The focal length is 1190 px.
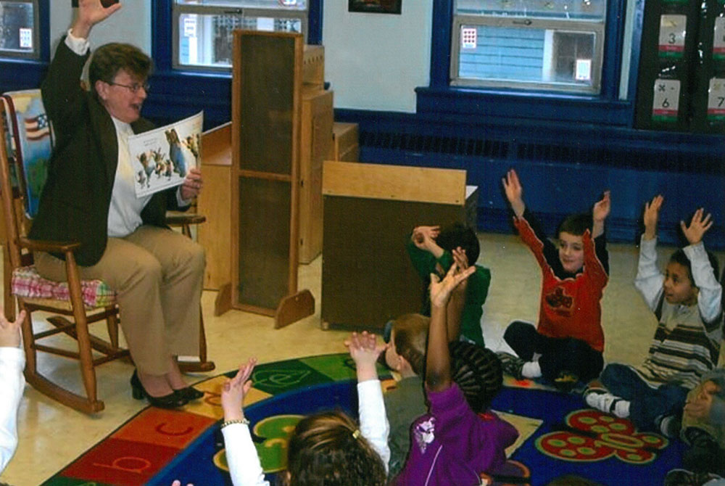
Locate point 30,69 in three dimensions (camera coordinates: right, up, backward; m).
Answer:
(-1.95, 1.02, -6.98)

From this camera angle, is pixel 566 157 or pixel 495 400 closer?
pixel 495 400

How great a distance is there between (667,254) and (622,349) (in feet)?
5.33

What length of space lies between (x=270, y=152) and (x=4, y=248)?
1.10 metres

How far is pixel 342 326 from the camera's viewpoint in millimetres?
4777

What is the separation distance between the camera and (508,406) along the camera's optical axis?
4.06 m

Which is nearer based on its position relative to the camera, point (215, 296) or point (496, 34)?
point (215, 296)

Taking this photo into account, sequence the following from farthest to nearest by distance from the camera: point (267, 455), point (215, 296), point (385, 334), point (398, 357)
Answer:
1. point (215, 296)
2. point (385, 334)
3. point (267, 455)
4. point (398, 357)

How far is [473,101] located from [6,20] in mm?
2893

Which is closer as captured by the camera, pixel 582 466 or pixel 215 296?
pixel 582 466

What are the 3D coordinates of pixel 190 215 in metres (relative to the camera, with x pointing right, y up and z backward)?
(-0.63, 0.10, -4.33)

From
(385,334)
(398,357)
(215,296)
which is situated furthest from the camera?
(215,296)

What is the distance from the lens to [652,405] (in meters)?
3.84

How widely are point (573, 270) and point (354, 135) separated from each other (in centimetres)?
232

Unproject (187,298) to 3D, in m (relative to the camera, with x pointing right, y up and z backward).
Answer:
(-0.59, -0.19, -4.00)

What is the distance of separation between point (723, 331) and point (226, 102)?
3.61 meters

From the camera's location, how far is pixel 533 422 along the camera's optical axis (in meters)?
3.92

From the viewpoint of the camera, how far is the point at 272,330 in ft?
15.5

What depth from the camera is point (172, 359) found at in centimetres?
401

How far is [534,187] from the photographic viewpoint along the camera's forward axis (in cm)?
634

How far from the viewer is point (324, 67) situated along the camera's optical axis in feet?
20.2

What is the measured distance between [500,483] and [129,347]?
4.38 feet

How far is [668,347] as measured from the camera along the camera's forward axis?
404 cm
